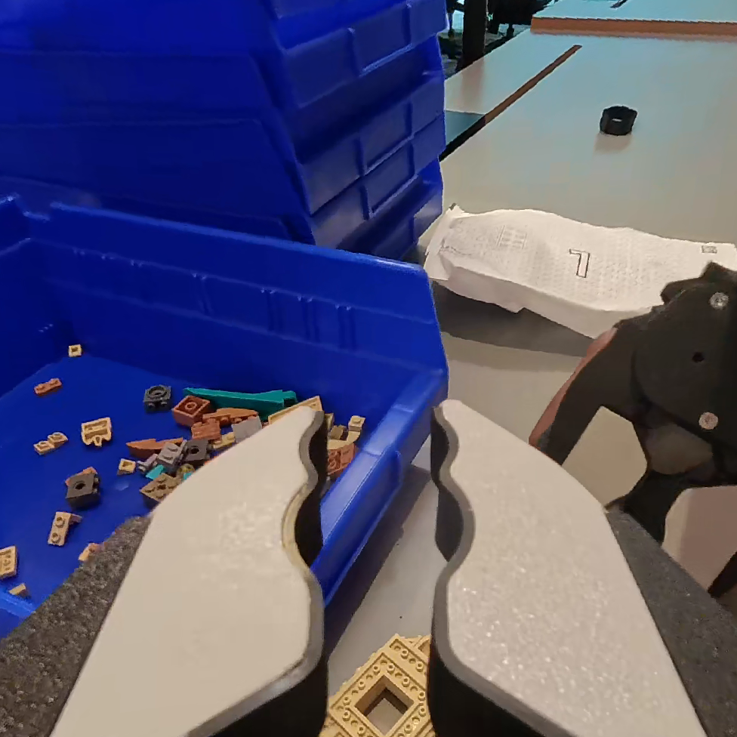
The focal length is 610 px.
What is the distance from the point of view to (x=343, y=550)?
0.781 ft

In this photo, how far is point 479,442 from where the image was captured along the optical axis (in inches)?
4.33

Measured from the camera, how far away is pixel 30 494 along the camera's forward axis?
0.329 metres

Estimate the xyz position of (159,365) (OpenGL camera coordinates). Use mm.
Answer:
(-137, -2, -410)

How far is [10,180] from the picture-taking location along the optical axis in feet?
1.420

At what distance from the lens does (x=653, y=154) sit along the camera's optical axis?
0.848 m

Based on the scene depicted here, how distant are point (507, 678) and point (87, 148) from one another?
401mm

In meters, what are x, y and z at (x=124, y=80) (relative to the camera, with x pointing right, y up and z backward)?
(-0.126, 0.145, -0.347)

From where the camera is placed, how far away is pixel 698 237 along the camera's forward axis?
2.050 feet

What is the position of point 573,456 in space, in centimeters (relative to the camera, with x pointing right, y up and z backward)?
(7.9, -3.5, -22.7)

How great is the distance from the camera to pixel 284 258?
325 millimetres

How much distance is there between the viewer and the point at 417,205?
0.484m

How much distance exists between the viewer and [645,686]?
2.49 inches
